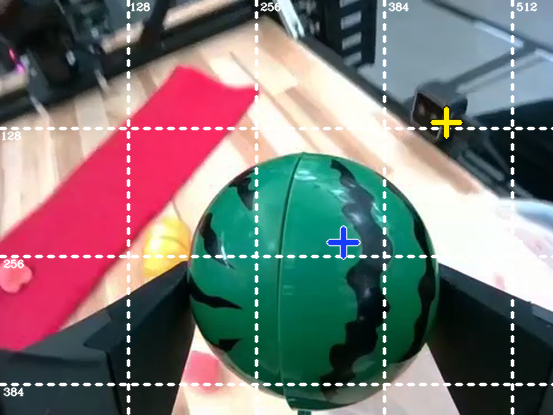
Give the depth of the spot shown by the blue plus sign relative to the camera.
Maybe 73 mm.
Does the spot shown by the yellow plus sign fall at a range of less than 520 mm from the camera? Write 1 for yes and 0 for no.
1
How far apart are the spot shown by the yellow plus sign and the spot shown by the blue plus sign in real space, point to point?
About 346 mm, straight-line.
